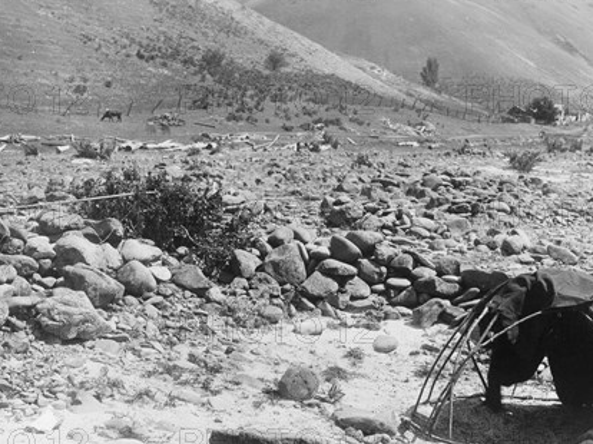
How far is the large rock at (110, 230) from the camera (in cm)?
795.3
